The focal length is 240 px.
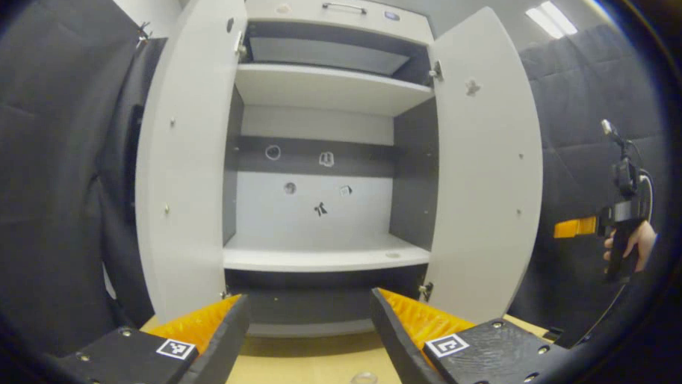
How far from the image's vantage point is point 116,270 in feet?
2.00

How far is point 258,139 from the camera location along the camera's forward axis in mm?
694

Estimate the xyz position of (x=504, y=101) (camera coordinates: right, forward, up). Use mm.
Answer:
(302, 325, 172)

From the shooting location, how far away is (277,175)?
2.345 ft

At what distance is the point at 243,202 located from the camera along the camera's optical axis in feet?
2.28

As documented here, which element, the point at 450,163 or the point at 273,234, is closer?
the point at 450,163

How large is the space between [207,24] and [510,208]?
56.0cm

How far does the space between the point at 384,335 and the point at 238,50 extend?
1.850 feet

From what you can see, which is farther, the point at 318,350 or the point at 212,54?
the point at 318,350

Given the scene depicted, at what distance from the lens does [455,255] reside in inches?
18.07

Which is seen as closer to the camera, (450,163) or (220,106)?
(220,106)

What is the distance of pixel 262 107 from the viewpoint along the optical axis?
27.32 inches

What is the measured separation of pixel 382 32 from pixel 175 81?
1.727 ft

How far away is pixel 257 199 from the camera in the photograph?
2.310ft

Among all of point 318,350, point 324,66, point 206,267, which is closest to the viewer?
point 206,267

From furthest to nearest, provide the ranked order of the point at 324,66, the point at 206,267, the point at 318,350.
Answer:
the point at 324,66 > the point at 318,350 > the point at 206,267

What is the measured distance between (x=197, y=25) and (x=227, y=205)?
49.2 centimetres

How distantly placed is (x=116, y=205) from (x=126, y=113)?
0.47m

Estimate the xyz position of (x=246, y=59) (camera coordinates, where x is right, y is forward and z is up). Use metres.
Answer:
(-0.254, 0.535, 0.424)

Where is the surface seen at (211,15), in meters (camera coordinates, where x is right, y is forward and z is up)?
(-0.169, 0.205, 0.278)

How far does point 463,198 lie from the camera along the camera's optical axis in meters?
0.46

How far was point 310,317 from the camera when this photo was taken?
0.56m

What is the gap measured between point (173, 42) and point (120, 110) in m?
0.97
